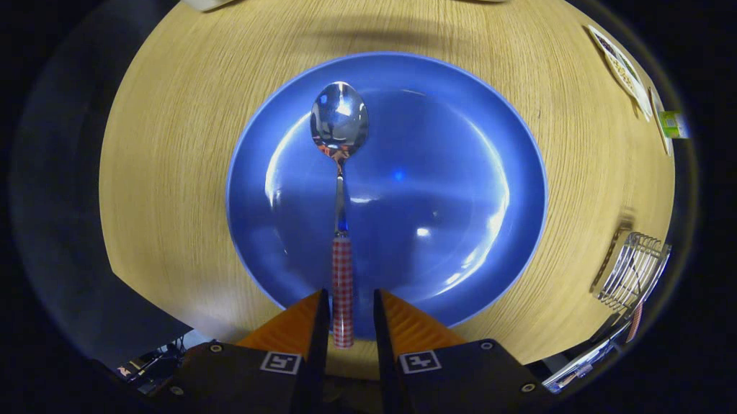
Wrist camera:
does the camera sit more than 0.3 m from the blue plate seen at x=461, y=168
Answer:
no
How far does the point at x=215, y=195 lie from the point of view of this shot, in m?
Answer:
0.167
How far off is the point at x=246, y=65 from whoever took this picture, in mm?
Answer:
147
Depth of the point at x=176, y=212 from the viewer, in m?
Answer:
0.171
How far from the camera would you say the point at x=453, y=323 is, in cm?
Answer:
14.2
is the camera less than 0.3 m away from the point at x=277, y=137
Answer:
yes
